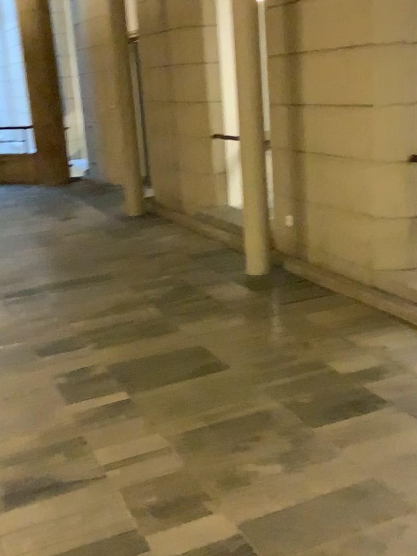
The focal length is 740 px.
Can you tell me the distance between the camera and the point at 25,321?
4941 mm

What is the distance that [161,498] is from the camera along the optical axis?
284 cm

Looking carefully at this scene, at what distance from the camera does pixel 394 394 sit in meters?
3.55

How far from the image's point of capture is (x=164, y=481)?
295cm

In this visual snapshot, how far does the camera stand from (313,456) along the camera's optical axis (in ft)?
9.99

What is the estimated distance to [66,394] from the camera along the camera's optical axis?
3815 mm

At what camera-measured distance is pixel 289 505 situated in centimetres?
273

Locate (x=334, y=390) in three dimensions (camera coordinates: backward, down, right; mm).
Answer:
(-3643, 559, 625)

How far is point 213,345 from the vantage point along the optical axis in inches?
170

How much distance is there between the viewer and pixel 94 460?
315 cm
